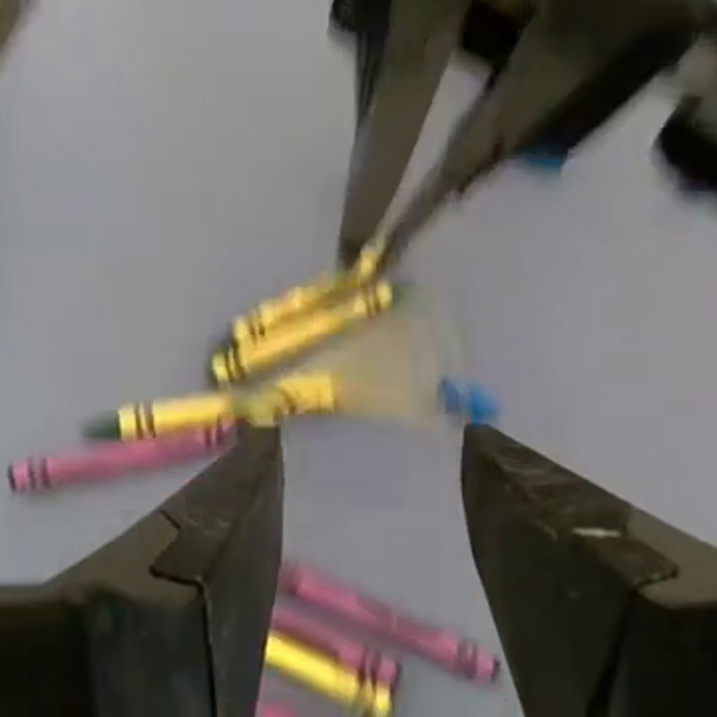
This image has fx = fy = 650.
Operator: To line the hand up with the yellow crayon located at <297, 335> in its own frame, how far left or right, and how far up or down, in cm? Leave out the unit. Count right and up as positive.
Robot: (-1.6, -2.7)
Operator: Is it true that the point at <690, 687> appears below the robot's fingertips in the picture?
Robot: yes
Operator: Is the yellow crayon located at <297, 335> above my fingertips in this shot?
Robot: yes
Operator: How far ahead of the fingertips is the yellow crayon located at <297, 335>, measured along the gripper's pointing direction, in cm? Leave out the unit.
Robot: 14.6
